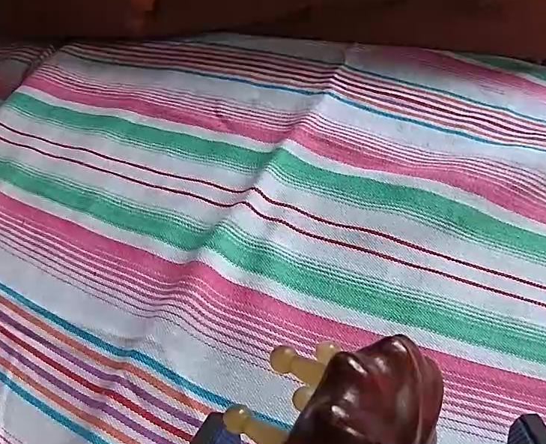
Please report the distance between the lens and the surface at <327, 14>. Measure in millimetres. Roughly is fine. Answer: 248 millimeters
How much farther into the scene does the surface at <431, 32> lie than the surface at <475, 181> in millimetres? Roughly is fine. Answer: 58 millimeters
Is the surface at <483, 350> nearer the camera than the surface at <426, 13>, or is it the reverse? Answer: The surface at <483, 350>
how far away is the surface at <111, 250> from the camera in this shot
Measure in millimetres. Roughly is fine. Answer: 180 millimeters
The surface at <535, 337> — depth in millimetres? Roughly is fine. Answer: 137 millimeters
